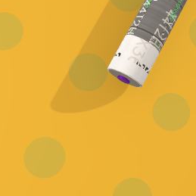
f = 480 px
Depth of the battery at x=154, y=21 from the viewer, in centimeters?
Roughly 22.2 cm.
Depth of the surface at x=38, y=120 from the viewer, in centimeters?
Roughly 23.2 cm.
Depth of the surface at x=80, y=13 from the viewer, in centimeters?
Roughly 24.0 cm.
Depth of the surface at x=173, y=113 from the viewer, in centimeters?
Roughly 23.5 cm.
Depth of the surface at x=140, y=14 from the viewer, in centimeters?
Roughly 22.6 cm.
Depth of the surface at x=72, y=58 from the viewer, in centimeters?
Roughly 23.7 cm.
